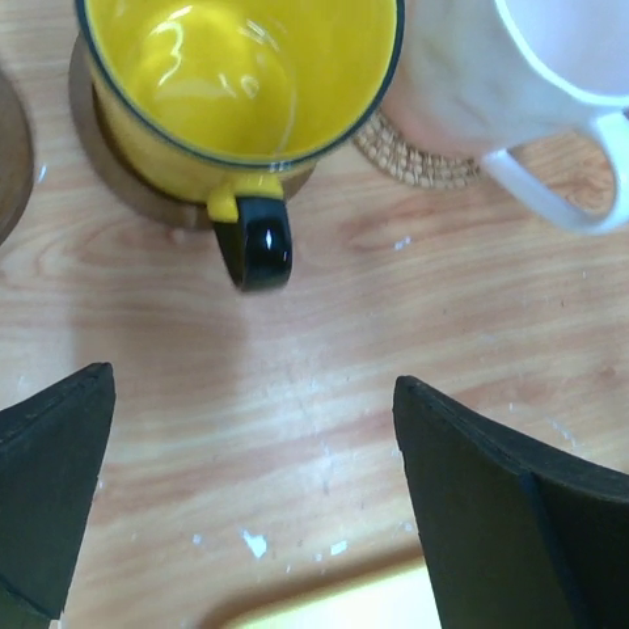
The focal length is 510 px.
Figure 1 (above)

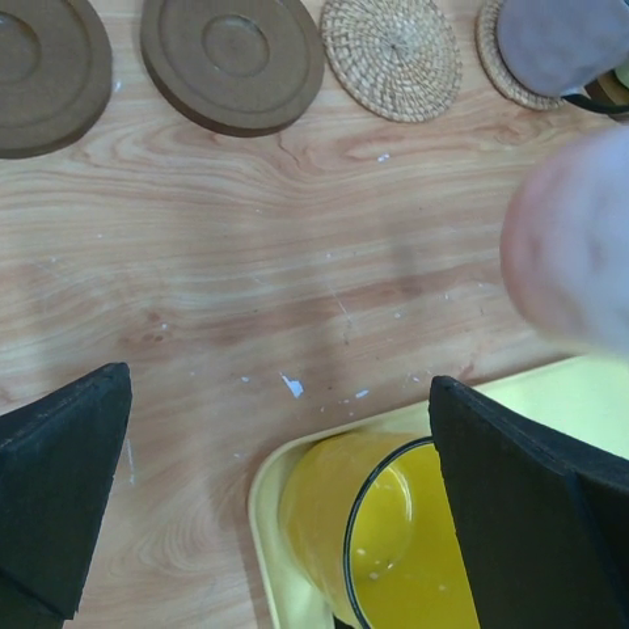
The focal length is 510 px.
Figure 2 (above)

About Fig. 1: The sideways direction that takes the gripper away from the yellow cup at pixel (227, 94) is right.
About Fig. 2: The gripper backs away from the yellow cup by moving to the left.
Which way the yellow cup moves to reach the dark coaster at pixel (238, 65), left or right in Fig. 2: left.
